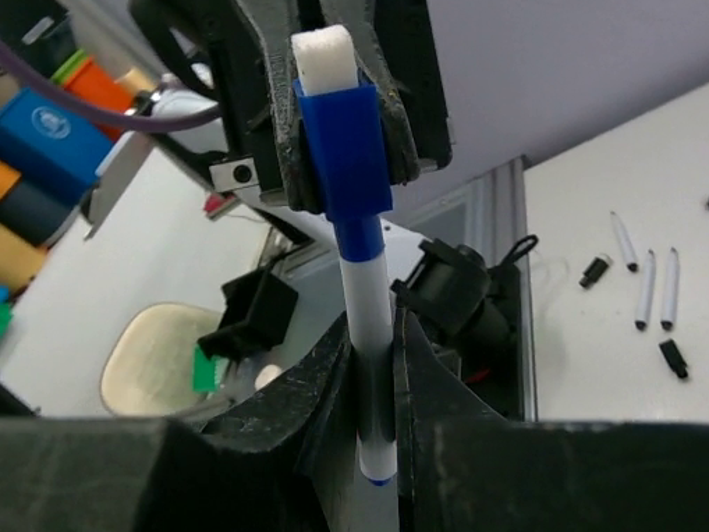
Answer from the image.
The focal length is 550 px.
How much is the distance from the spot at pixel (470,3) to the spot at pixel (236,287)? Measure in centimeters. Digits only.
60.3

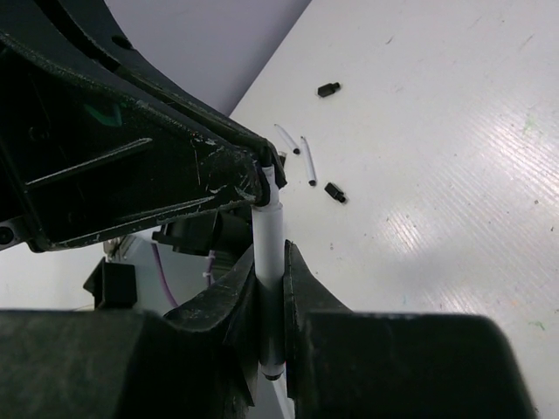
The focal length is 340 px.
How much is the distance from the spot at pixel (399,209) to the spot at pixel (132,69)? Measure in centimeters. Digits only.
33.3

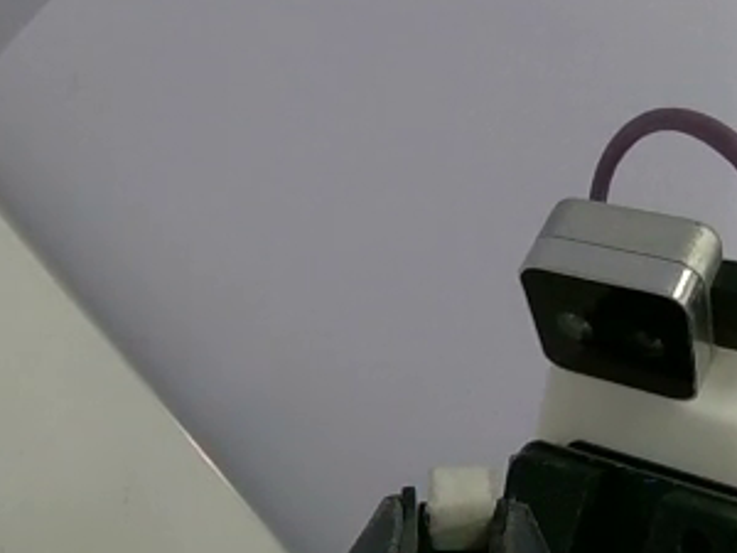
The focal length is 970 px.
How much is the distance from the spot at pixel (637,505) to the spot at pixel (553,480)? Measure in centimeters. Digits only.
2.0

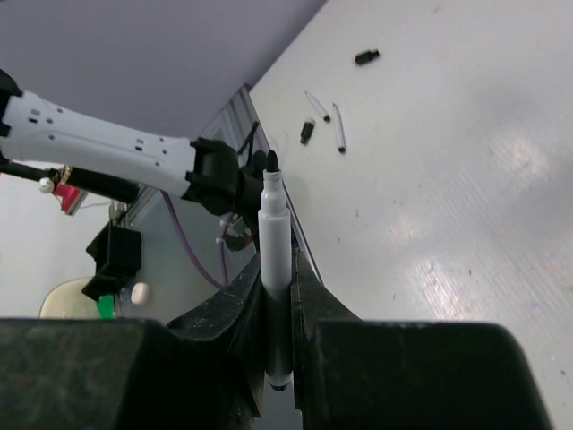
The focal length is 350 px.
How much is the distance from the spot at pixel (361,277) to the spot at pixel (343,73)? Measure in centimeters. Digits only.
31.1

